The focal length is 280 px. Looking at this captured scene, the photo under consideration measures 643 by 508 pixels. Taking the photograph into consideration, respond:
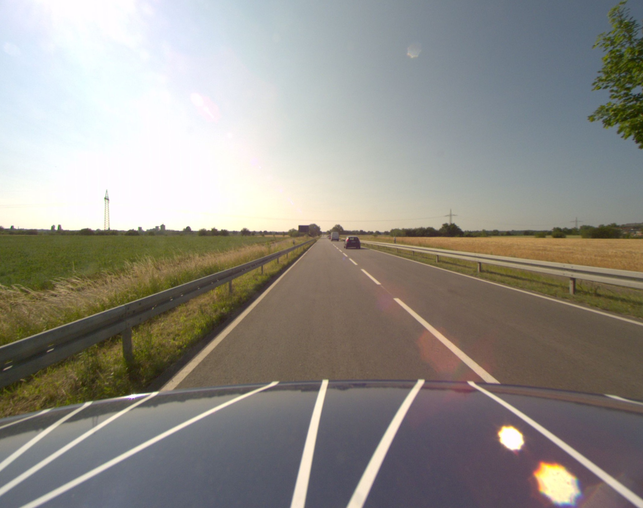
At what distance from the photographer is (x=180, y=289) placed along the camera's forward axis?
8.39 metres

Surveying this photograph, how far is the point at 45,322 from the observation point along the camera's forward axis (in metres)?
4.64

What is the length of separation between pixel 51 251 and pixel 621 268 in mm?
43051

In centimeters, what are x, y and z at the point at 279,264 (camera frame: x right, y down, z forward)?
(-249, 59, 1719)

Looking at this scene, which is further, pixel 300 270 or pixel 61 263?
pixel 61 263

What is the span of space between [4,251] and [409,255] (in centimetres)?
3537

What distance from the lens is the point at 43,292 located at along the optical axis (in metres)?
10.9

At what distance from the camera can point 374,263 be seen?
1619 cm

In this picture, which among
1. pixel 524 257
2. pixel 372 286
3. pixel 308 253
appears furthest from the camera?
pixel 308 253

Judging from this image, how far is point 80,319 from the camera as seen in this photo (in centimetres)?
530

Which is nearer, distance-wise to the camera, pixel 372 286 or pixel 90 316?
pixel 90 316

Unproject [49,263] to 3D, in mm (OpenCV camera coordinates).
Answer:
(-16541, 532, 17634)

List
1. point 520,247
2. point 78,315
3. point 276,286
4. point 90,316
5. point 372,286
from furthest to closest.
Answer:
point 520,247 > point 276,286 > point 372,286 > point 78,315 > point 90,316

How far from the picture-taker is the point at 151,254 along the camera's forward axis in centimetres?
2550

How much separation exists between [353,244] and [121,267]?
19875 mm

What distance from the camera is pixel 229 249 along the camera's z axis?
31182mm

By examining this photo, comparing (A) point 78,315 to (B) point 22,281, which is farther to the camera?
(B) point 22,281

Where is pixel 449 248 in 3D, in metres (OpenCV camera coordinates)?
(14.13, -0.68, 30.77)

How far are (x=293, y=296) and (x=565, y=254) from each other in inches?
937

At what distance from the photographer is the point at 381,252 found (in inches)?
1001

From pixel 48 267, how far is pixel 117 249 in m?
14.2

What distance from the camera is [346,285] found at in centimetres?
941

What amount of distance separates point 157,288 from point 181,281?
6.09ft
